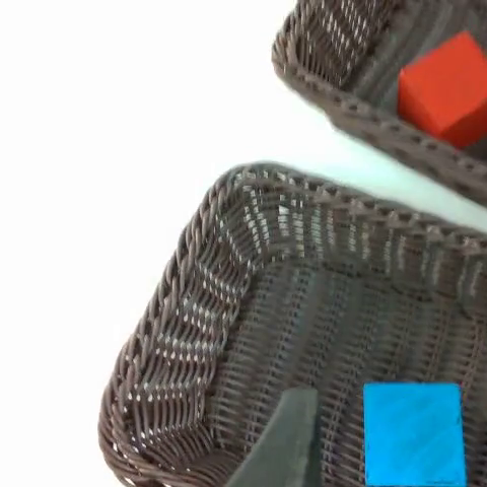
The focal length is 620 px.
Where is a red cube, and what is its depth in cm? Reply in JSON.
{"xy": [450, 89], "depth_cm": 38.0}
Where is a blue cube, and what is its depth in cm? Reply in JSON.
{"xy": [413, 433], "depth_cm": 31.3}
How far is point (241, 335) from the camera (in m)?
0.387
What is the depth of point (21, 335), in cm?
40.9
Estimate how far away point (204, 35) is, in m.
0.490
